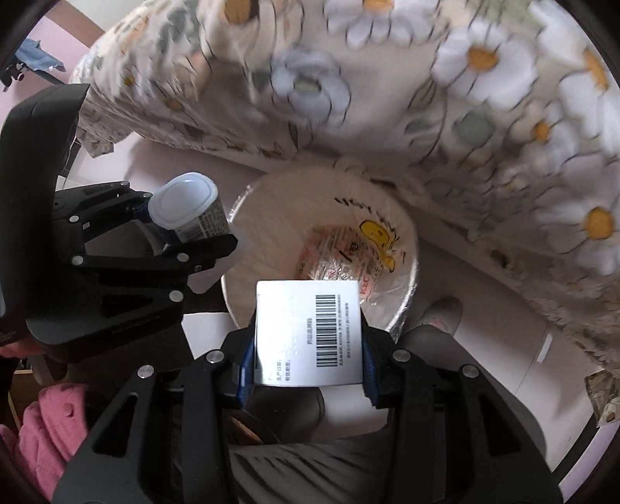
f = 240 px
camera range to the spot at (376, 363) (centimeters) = 8
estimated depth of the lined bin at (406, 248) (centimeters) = 27
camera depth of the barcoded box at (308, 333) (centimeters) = 9
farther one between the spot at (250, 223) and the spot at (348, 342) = spot at (250, 223)
